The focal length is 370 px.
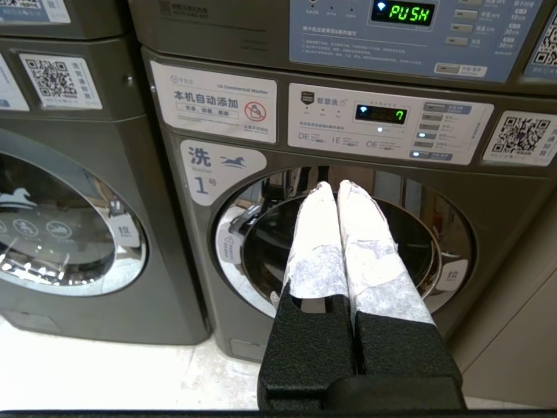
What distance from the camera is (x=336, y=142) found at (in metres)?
0.57

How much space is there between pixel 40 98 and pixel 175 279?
53.1 centimetres

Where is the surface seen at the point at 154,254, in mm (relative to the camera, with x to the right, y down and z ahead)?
(-295, 108, 926)

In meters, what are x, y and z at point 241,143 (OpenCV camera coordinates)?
(-0.058, -0.106, 0.616)

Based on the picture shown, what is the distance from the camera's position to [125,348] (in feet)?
4.19

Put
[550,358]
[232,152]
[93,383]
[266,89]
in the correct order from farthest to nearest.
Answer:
[93,383]
[550,358]
[232,152]
[266,89]

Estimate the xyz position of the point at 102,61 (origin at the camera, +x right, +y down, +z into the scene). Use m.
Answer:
(-0.265, -0.224, 0.592)

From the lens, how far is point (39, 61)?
595 millimetres

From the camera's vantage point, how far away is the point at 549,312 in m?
0.79

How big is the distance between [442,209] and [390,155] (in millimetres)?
163

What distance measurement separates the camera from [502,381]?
1.04 m

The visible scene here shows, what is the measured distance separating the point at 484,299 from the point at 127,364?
1.08m

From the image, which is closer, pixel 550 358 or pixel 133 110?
pixel 133 110

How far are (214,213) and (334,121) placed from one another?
0.32m

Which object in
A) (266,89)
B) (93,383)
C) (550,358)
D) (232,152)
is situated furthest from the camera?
(93,383)

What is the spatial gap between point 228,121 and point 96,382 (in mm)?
1033

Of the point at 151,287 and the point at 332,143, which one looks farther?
the point at 151,287

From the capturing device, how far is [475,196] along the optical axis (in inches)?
24.24

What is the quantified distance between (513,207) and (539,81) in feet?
0.78

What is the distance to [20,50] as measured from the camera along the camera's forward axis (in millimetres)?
583

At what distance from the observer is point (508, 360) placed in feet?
3.16

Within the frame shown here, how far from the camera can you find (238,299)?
3.174 ft

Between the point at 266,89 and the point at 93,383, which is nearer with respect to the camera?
the point at 266,89
